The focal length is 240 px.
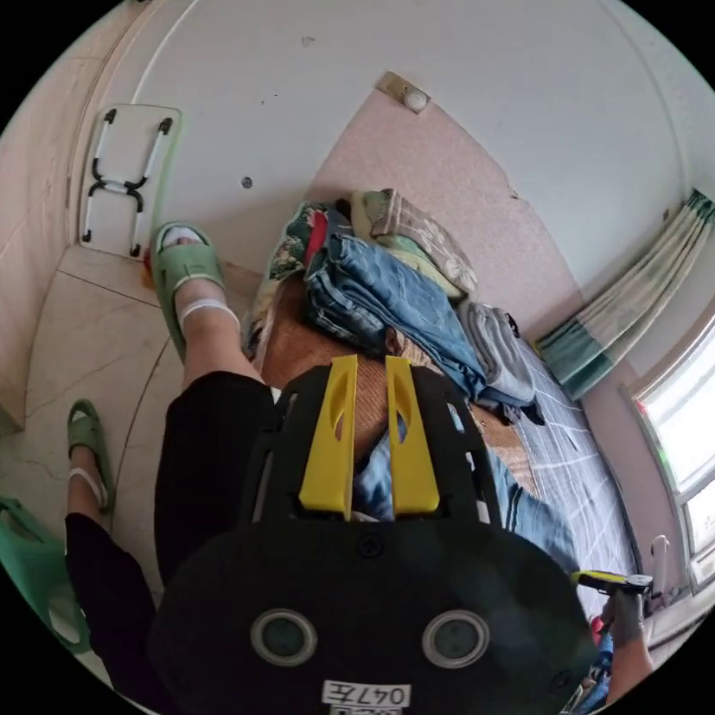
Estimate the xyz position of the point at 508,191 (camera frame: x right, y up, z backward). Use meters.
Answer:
(1.108, 1.256, -1.348)

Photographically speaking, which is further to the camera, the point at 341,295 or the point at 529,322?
the point at 529,322

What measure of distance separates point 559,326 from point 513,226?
1776mm

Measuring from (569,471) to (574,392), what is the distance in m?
1.70

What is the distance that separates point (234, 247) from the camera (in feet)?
5.07

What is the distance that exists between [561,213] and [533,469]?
212.5 centimetres

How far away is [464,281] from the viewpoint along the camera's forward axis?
115.8 cm

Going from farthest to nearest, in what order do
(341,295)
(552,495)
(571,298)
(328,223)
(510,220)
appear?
(571,298)
(510,220)
(328,223)
(552,495)
(341,295)

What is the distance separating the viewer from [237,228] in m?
1.45

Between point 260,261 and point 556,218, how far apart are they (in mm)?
2493

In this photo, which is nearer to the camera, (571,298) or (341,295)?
(341,295)

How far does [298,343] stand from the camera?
0.59m

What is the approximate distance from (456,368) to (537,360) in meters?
2.21

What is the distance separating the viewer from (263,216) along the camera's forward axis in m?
1.43

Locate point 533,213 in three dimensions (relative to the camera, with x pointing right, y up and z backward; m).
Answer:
(1.416, 1.191, -1.463)

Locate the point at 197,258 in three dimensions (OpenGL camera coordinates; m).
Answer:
(-0.455, 0.278, -0.574)

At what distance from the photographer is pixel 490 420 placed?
0.86 meters

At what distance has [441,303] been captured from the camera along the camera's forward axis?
959 millimetres

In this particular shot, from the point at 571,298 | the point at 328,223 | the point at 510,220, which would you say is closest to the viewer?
the point at 328,223

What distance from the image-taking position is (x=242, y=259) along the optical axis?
5.313ft

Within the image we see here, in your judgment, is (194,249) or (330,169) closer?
(194,249)

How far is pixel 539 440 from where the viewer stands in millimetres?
1016

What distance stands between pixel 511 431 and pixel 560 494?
0.48 metres
